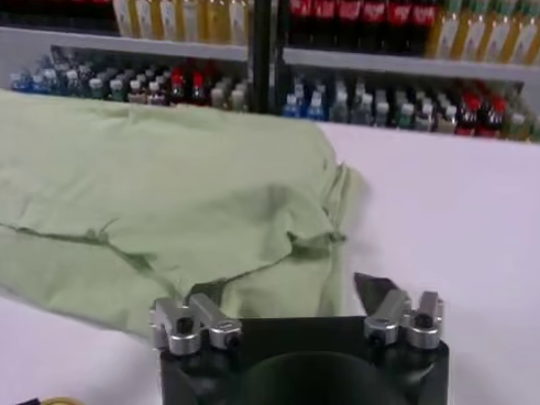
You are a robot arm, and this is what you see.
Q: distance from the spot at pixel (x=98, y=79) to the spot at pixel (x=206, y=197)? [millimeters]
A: 1177 millimeters
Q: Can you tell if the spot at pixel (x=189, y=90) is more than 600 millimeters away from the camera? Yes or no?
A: yes
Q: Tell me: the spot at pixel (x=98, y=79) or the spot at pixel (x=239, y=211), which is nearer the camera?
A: the spot at pixel (x=239, y=211)
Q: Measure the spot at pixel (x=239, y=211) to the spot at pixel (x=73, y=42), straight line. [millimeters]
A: 1172 millimeters
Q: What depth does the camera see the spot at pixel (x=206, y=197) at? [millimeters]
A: 345 millimeters
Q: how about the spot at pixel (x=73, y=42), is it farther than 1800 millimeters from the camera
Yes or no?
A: no
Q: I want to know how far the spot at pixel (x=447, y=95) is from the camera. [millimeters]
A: 1238 millimeters
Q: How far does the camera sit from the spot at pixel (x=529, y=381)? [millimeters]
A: 207 millimeters
